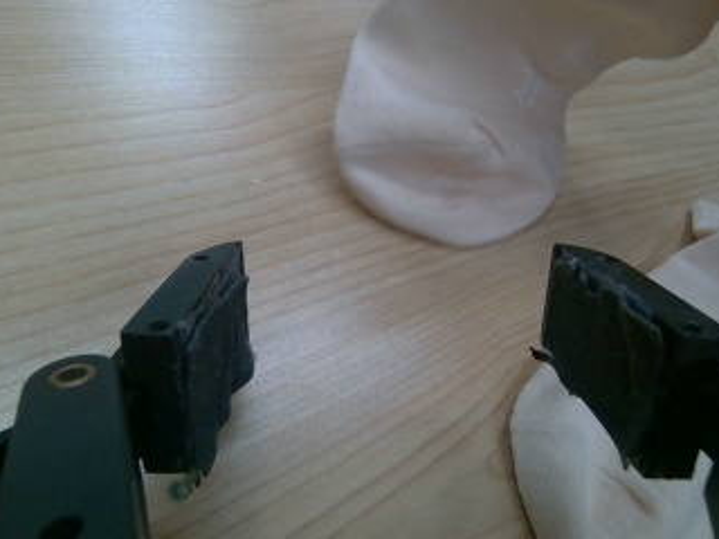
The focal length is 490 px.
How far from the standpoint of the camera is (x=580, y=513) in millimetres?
109

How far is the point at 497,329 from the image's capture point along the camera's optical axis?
0.441 ft

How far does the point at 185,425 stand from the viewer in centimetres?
6.7

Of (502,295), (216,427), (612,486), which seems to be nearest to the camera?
(216,427)

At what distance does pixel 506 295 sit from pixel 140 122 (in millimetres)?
116

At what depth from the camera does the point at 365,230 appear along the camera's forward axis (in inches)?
5.49

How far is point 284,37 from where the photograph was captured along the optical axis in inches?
7.02

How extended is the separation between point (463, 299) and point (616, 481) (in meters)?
0.056

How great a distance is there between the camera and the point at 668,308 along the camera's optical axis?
0.073m

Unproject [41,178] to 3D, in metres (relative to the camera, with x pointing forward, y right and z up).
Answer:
(0.117, -0.078, 0.022)

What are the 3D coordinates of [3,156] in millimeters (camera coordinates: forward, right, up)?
(117, -88, 28)

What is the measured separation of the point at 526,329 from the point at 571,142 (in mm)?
98

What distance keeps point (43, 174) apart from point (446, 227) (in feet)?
0.361

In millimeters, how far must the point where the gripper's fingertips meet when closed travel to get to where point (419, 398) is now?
25

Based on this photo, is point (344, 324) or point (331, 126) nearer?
point (344, 324)

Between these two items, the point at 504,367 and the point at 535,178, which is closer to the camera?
the point at 504,367

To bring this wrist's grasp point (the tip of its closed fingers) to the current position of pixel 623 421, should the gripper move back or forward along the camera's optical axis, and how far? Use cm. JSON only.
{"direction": "back", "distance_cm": 3.6}

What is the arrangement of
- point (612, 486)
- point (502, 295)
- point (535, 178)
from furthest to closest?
1. point (535, 178)
2. point (502, 295)
3. point (612, 486)

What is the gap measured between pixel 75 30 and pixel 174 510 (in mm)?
144

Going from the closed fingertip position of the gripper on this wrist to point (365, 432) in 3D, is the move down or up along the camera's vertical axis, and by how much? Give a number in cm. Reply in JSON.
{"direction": "down", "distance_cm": 3.0}

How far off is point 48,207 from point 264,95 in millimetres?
75

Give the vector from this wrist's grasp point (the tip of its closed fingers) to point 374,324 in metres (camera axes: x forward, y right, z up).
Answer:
(0.011, -0.004, -0.007)

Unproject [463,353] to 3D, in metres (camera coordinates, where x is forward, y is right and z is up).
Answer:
(0.127, 0.027, -0.022)

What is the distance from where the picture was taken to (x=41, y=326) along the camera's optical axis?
3.88 inches

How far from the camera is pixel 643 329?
0.072 meters

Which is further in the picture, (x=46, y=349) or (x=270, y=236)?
(x=270, y=236)

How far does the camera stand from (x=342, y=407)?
0.357ft
